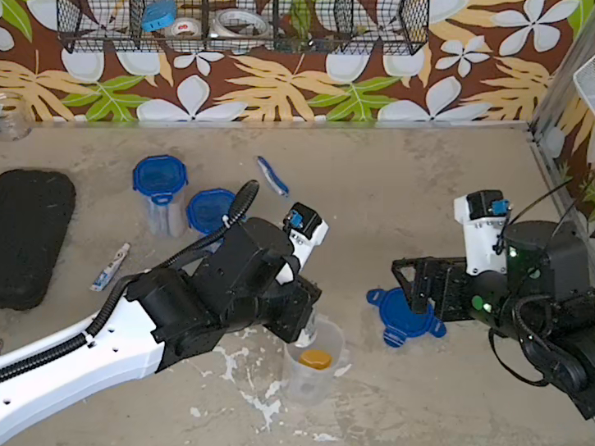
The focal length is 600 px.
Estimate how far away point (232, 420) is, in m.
0.867
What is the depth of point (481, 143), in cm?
122.2
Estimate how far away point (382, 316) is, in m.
0.966
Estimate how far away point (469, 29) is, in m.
1.097
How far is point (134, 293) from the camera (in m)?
0.551
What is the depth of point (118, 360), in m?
0.502
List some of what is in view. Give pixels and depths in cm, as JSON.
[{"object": "blue lid", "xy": [159, 178], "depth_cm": 97.8}, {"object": "black rubber mat", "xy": [15, 203], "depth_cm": 103.3}, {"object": "glass jar corner", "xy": [9, 116], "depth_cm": 123.7}]
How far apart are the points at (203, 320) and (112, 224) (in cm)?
58.3
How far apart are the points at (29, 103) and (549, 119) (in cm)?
106.3
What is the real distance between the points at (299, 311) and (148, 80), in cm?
67.2
